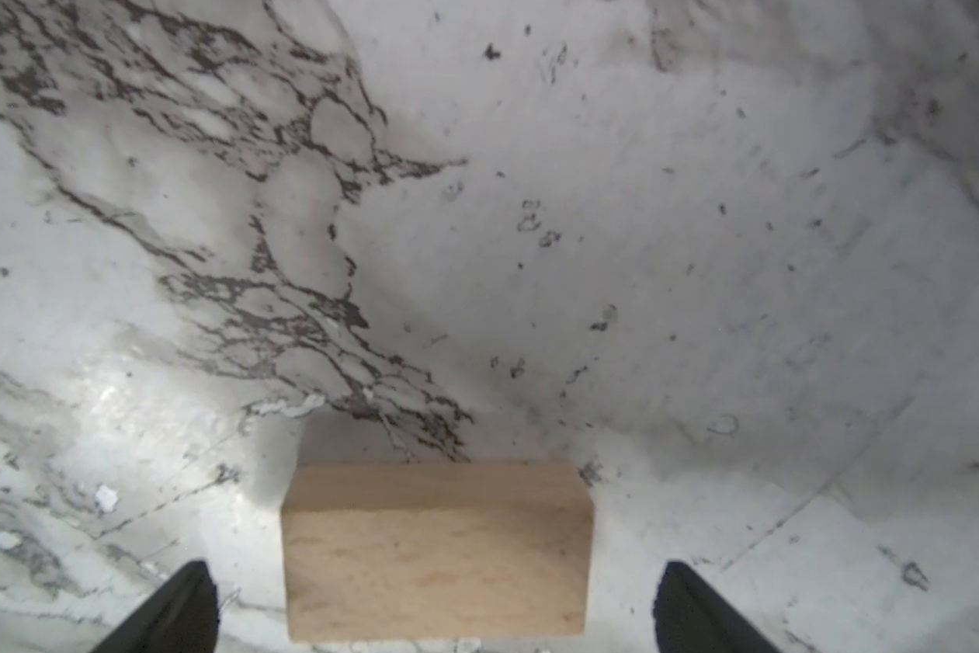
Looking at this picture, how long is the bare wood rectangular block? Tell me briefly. At its longest, the bare wood rectangular block measures roughly 5.8 centimetres.
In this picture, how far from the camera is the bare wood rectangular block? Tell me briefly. In this image, the depth of the bare wood rectangular block is roughly 9.9 centimetres.
